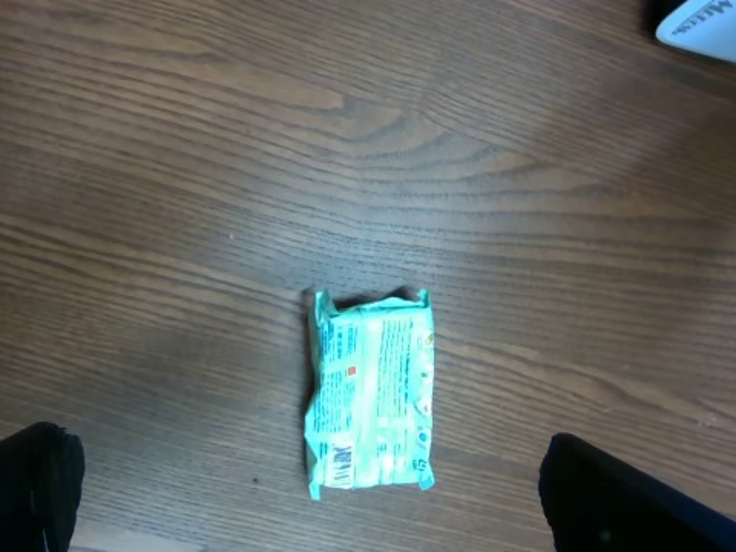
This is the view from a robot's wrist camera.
- Tell me which way, left or right, the TCP should go for the teal snack packet.
- Right.
- Checking alignment with the barcode at pixel (342,474): does the arm go left or right?
- Right.
- How far forward, along the gripper's axis, is the barcode at pixel (342,474) from the tips of the jaws?
- 6 inches.
- From the end effector's own viewpoint, up or down to point at the barcode at pixel (342,474)?
- Down.
